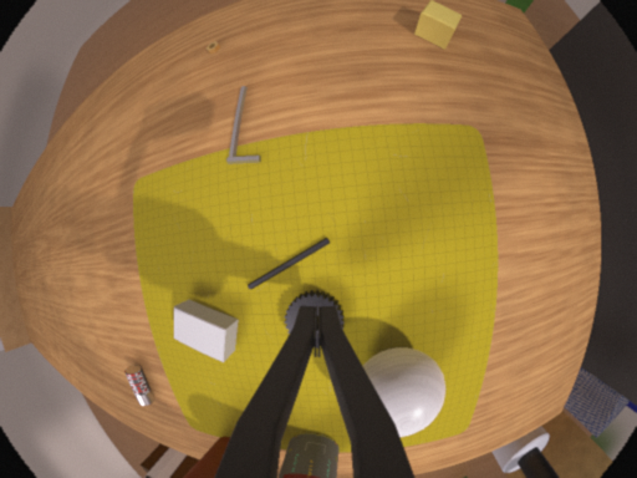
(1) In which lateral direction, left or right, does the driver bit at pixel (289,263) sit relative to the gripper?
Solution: left
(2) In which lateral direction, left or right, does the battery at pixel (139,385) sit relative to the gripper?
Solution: left
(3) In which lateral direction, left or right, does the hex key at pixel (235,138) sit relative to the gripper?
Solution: left
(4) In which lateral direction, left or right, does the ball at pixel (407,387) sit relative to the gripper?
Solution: right
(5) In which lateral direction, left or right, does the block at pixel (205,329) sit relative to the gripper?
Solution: left
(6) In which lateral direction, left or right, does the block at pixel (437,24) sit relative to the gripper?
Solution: right
